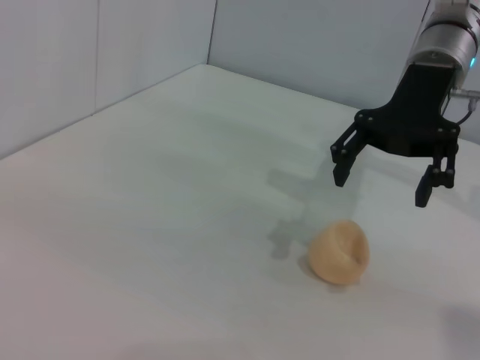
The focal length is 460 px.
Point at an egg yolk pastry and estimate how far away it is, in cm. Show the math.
Pixel: (338, 253)
Opposite edges: (318, 276), (363, 231)
Span in pixels = √((363 - 318)² + (276 - 231)²) = 64 px
True span ≈ 6.1 cm
Distance = focal length · true span / span in pixels = 460 · 6.1 / 64 = 43.8 cm
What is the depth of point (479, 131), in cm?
88.9
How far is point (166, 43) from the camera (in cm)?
78.5
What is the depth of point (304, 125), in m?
0.783
